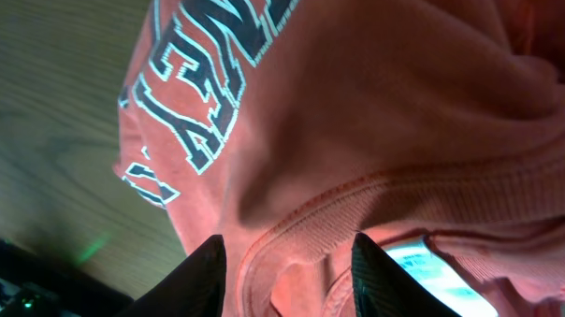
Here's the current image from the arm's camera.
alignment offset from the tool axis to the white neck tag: right by 4.5 cm and down by 0.6 cm
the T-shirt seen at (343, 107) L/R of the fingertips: right
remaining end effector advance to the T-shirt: 1.5 cm
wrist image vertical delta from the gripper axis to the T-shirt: up by 4.5 cm
